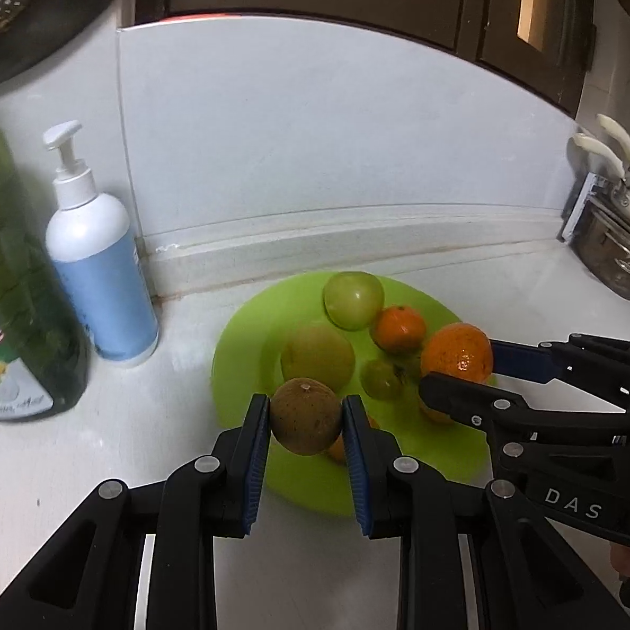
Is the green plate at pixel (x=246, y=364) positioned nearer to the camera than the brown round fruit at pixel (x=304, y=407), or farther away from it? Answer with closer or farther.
farther
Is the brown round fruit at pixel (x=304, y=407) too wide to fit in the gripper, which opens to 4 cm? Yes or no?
no
